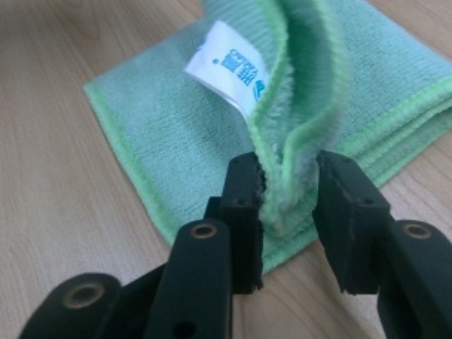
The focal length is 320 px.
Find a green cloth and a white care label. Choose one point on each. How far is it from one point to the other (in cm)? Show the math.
Green cloth: at (365, 95), depth ≈ 12.6 cm
White care label: at (225, 66), depth ≈ 11.0 cm
Offset in the image plane ≈ 5.3 cm
Depth offset = 12.6 − 11.0 = 1.6 cm
Distance = √(offset in the image plane² + depth offset²) = √(5.3² + 1.6²) = 5.5 cm
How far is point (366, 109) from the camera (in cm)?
12.2
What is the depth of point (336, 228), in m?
0.080
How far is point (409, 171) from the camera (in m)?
0.126
